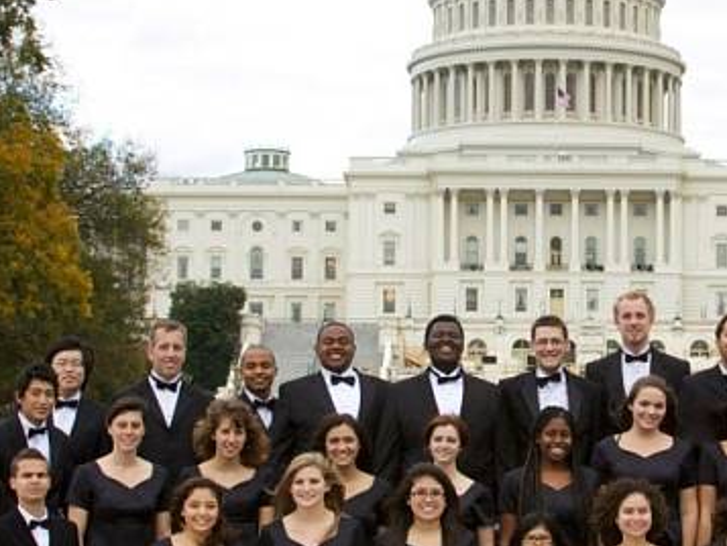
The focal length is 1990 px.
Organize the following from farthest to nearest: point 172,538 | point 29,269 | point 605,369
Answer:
1. point 29,269
2. point 605,369
3. point 172,538

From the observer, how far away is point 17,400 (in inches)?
449

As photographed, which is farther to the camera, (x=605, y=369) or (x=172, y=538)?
(x=605, y=369)

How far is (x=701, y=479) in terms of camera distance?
34.3 ft

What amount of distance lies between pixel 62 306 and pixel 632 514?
71.6 ft

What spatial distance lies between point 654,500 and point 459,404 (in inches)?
88.4

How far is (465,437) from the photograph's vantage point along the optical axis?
10.4 metres

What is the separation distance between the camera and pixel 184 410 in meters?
12.0

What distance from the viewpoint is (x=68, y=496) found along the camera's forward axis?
10.8 meters

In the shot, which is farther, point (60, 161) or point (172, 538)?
point (60, 161)

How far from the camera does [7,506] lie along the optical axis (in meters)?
10.5

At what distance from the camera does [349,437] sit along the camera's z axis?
10.4 m

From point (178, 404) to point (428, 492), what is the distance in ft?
8.40

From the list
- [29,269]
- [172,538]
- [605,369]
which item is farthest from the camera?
[29,269]

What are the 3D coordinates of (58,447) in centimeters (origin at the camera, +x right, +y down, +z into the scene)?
(-174, 100, 1154)

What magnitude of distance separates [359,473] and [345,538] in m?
0.64

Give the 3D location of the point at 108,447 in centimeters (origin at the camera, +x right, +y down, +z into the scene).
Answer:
(-149, 102, 1184)

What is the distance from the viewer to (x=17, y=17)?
30672 mm

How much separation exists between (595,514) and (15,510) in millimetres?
2887

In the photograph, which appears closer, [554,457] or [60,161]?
[554,457]

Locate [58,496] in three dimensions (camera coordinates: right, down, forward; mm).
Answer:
(-1714, 1258, 11395)

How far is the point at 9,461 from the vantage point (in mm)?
11344

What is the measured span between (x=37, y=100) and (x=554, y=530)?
33.4 m
